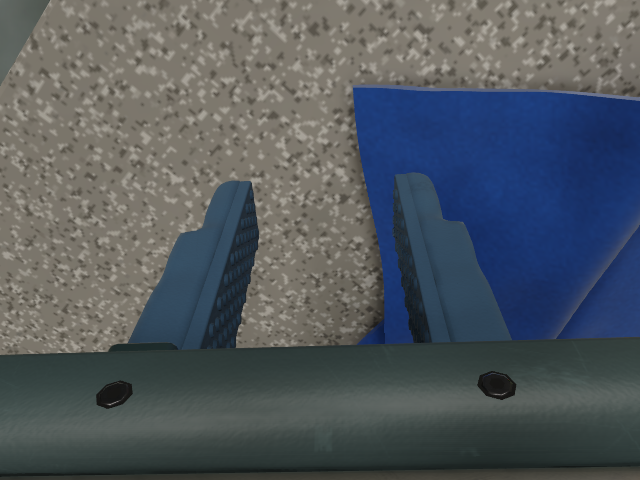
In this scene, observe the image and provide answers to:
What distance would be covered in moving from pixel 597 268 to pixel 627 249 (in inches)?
1.40

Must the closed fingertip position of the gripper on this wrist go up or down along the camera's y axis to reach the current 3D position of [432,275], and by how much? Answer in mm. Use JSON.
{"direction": "down", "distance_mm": 18}

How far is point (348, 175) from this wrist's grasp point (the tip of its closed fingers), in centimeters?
7.2

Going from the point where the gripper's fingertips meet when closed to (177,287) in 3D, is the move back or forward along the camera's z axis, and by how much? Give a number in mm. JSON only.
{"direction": "back", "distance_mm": 50}

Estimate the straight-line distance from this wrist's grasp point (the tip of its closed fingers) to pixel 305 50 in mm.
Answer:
75

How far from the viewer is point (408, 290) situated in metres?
0.126

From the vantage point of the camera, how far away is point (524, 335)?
24.6 cm

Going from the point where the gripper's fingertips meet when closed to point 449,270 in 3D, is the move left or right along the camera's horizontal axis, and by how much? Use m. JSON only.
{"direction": "right", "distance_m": 0.026}

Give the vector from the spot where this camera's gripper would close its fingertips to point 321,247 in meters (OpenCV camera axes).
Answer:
(-0.001, 0.014, 0.088)

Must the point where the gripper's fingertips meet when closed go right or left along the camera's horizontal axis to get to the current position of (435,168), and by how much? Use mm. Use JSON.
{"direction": "right", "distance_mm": 47}

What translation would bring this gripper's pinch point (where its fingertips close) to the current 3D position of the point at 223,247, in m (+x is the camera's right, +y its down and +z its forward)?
(-0.024, 0.012, -0.036)

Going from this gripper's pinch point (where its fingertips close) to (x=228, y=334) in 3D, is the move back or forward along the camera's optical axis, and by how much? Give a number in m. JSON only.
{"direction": "back", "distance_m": 0.045}

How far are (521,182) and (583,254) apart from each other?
1.49 inches

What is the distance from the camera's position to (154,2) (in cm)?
19.8

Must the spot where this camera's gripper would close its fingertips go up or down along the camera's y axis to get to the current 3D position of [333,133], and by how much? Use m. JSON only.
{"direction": "up", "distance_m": 0.034}

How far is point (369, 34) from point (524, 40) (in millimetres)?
58

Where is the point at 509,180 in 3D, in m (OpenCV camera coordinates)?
(0.078, -0.025, 0.224)

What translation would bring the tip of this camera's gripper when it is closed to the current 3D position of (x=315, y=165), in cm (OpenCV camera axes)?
(-0.3, -2.2, 6.7)

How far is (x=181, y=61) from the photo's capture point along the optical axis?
209mm

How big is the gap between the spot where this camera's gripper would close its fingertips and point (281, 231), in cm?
8.7
